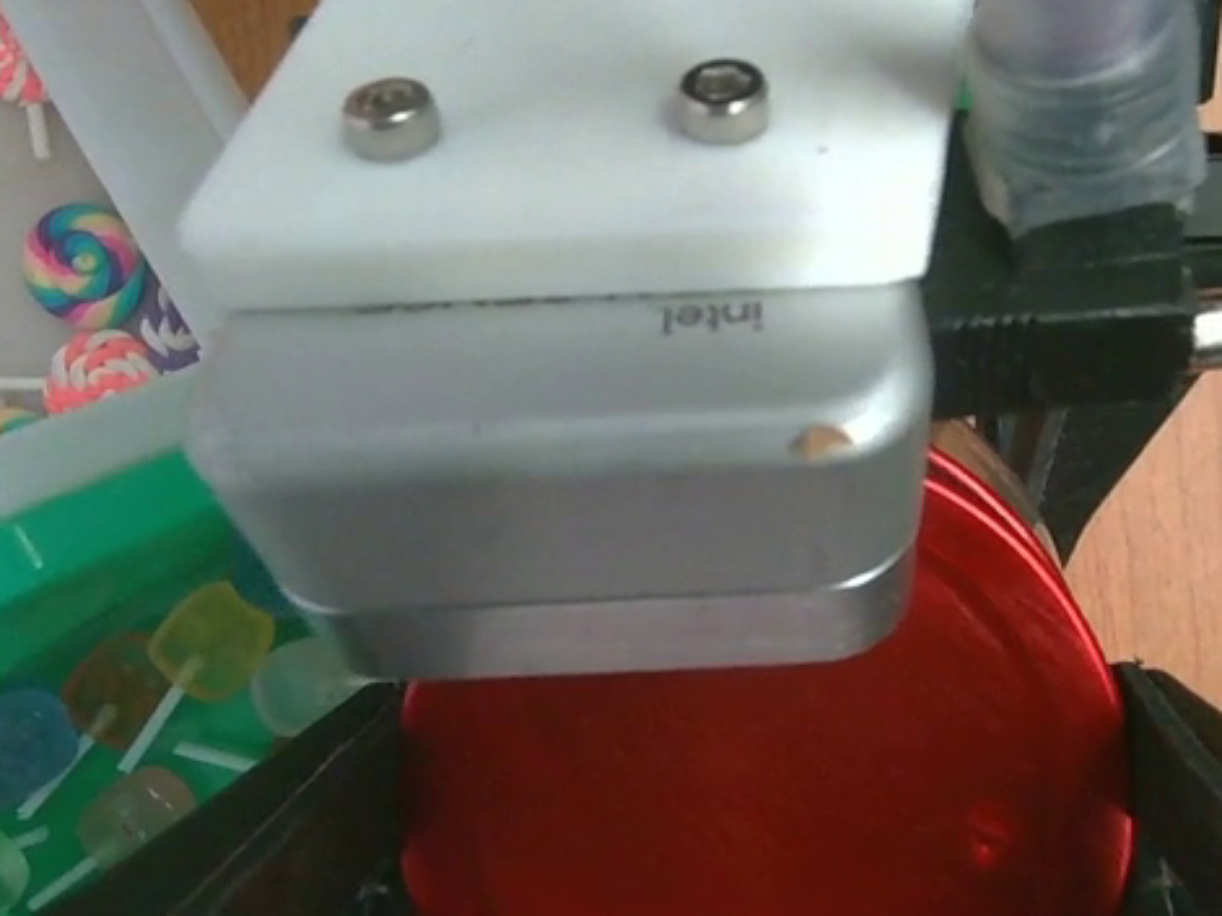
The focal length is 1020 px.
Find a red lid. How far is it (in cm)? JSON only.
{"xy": [722, 774], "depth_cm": 8.4}
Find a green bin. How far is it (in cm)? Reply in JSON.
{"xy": [42, 556], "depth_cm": 13.8}
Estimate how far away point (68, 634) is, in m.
0.201
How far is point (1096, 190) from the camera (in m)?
0.058
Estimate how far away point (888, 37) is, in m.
0.064
